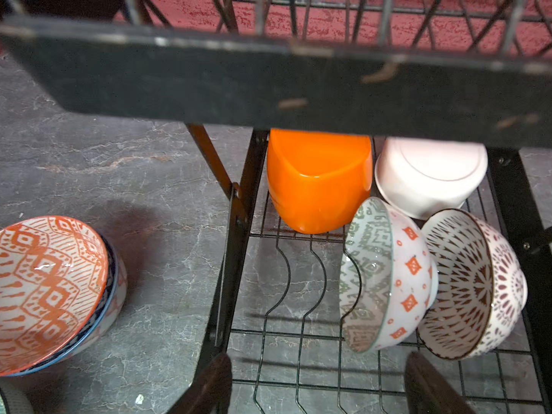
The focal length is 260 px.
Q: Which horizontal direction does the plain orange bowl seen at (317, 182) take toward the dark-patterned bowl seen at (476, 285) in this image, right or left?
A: Right.
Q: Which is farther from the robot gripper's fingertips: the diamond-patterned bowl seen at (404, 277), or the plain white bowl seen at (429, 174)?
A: The plain white bowl.
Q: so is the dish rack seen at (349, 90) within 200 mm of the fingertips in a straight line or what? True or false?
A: True.
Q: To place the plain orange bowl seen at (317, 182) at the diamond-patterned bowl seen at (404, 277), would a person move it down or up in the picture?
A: Down.
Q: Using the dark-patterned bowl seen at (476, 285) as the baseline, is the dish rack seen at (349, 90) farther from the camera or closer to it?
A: Closer.
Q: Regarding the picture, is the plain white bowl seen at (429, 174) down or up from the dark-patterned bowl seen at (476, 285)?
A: Up.
